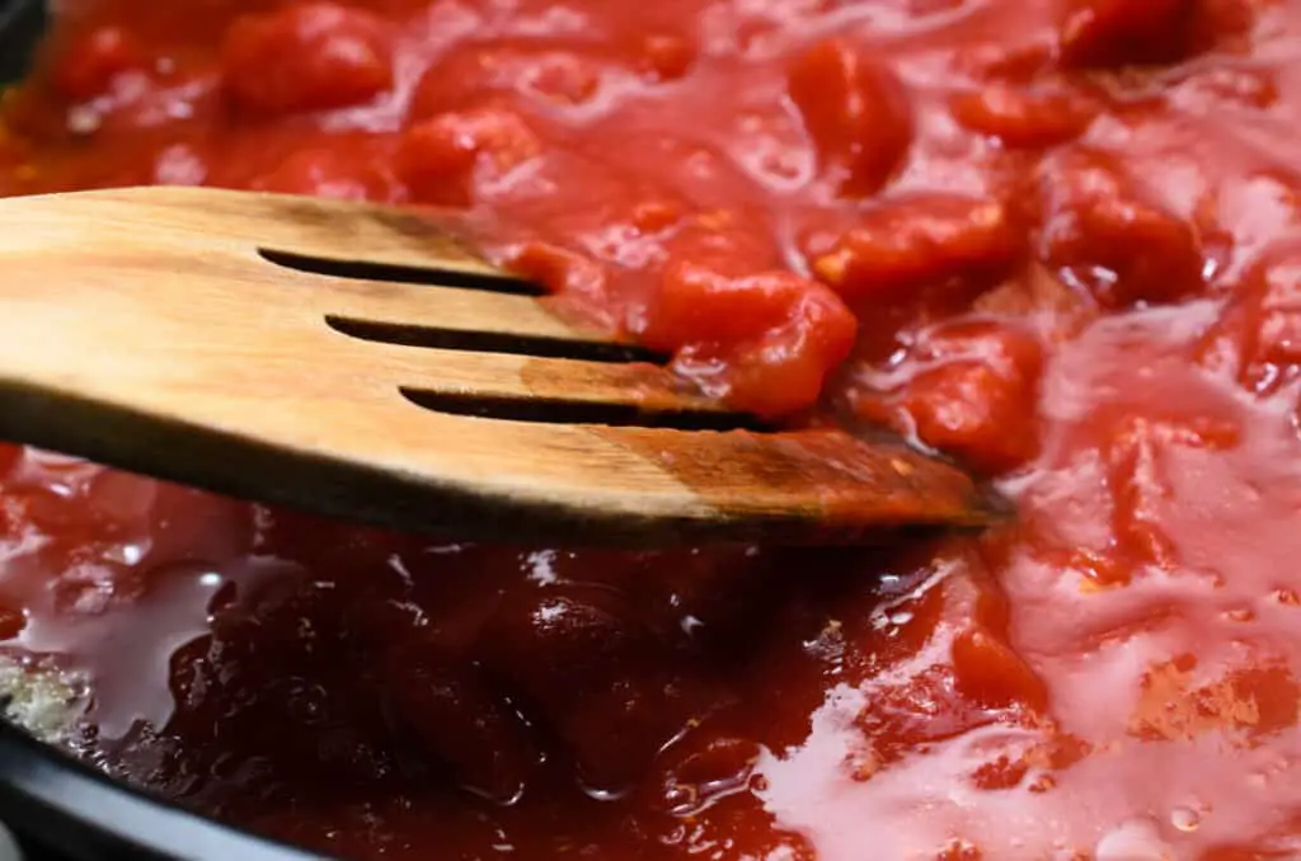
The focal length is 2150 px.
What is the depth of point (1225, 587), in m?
0.209
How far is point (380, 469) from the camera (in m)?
0.177
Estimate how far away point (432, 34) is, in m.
0.264
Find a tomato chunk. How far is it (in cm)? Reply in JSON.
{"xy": [915, 245], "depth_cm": 22.8}
